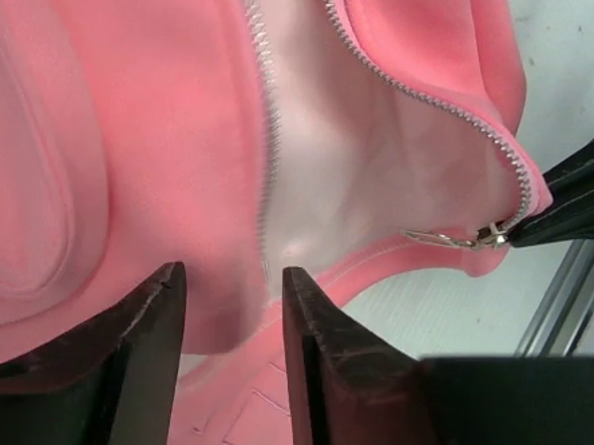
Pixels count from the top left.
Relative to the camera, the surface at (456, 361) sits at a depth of four centimetres.
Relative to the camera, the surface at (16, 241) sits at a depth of sixteen centimetres.
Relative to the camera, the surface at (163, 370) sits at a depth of twelve centimetres.
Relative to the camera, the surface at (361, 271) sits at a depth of twenty-seven centimetres.
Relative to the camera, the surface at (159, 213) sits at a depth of sixteen centimetres.
